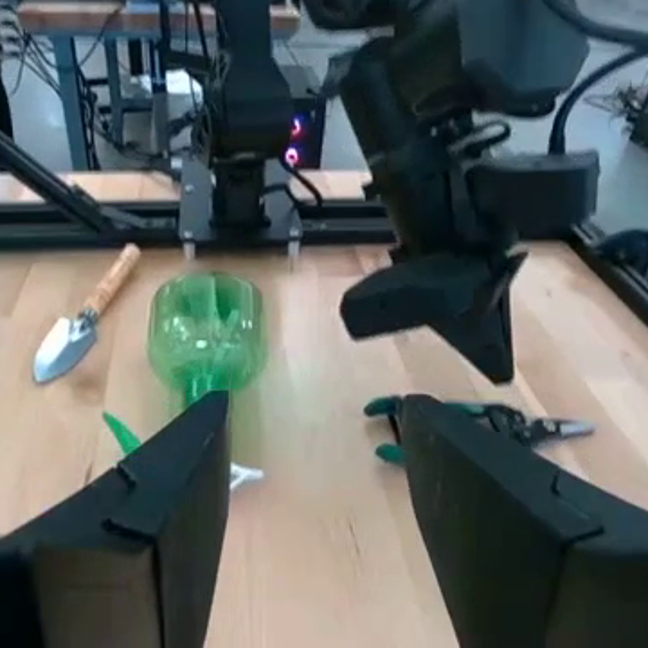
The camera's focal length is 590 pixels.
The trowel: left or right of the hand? Left
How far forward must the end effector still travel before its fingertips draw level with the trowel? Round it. Approximately 34 cm
